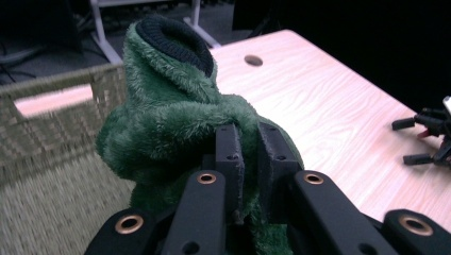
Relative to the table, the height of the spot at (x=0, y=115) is 3.4 inches.
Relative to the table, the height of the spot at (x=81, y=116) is 1.8 inches.
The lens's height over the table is 12.6 inches.
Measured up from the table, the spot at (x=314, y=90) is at 0.0 inches.
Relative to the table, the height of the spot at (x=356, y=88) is 0.0 inches.
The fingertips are 9.1 inches off the table.
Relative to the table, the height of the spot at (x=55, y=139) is 0.8 inches.
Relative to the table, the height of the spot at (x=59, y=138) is 0.9 inches.
